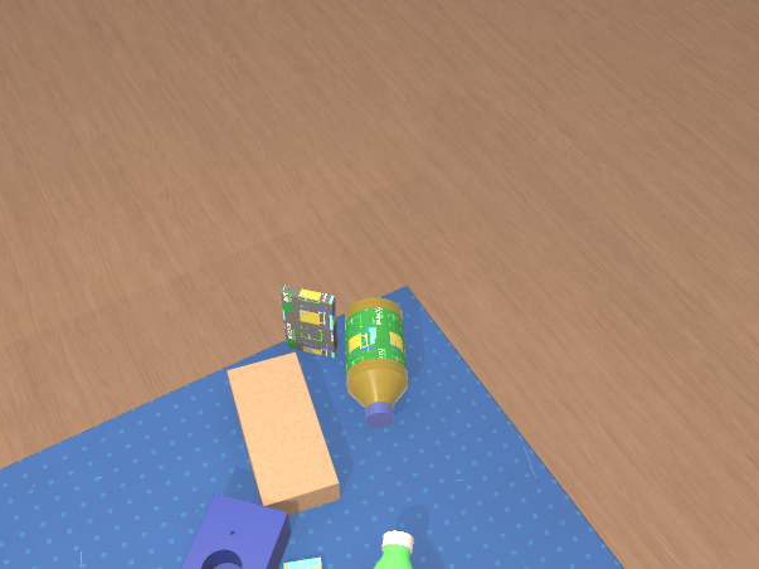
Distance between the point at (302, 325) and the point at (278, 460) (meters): 0.164 m
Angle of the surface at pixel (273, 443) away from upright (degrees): 90°
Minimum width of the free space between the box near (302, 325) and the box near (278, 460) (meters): 0.027 m
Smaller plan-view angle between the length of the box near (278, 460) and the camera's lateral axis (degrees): 71°
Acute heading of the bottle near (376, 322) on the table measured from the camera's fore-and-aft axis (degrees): 3°
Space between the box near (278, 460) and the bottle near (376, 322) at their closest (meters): 0.042 m
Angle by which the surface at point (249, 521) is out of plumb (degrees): 90°
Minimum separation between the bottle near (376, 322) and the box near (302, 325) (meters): 0.010 m
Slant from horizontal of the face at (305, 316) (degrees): 90°
